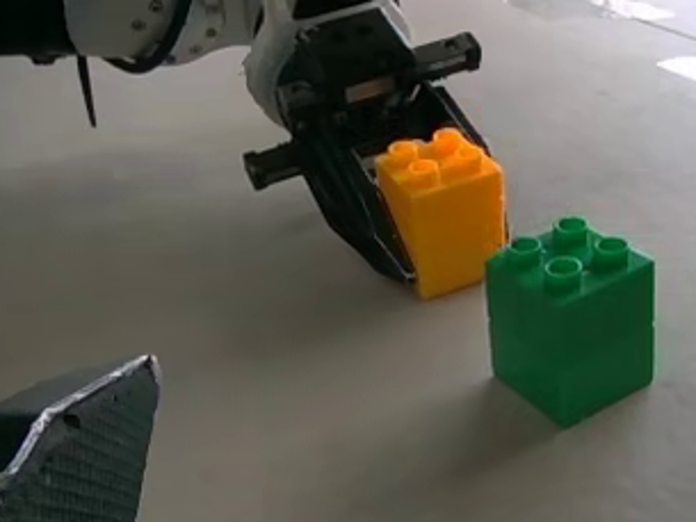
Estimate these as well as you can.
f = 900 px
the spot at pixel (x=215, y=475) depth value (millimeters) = 226
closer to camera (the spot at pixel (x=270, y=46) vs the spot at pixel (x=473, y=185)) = spot at pixel (x=473, y=185)
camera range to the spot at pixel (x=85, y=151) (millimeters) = 452
